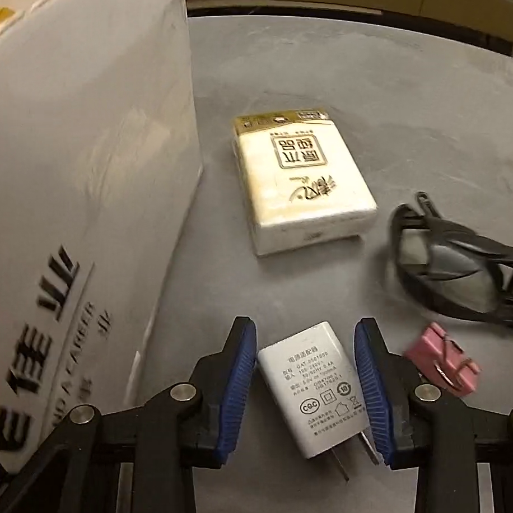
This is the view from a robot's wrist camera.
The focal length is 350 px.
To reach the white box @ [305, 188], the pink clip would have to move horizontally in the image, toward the left.
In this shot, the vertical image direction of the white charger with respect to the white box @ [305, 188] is down.
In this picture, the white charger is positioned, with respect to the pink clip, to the left.
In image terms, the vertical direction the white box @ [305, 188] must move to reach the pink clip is down.
